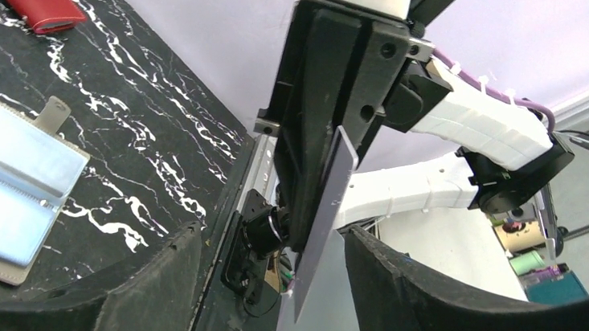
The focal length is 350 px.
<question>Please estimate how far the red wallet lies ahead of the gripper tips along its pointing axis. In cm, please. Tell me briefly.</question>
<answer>Approximately 34.6 centimetres.</answer>
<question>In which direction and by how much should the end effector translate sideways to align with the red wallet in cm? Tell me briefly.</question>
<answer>26.2 centimetres to the left or so.</answer>
